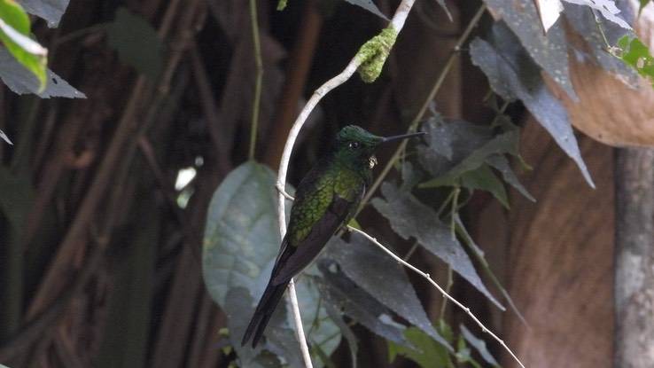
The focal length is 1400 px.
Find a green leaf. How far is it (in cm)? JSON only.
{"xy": [525, 87], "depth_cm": 66.2}
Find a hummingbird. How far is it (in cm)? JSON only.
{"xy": [319, 212], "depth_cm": 60.5}
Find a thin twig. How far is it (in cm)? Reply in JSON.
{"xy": [427, 100], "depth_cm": 69.6}
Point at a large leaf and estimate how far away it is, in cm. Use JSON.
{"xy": [253, 252], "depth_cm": 69.6}
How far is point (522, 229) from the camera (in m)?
0.811
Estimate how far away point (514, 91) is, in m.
0.658
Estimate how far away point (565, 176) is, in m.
0.802
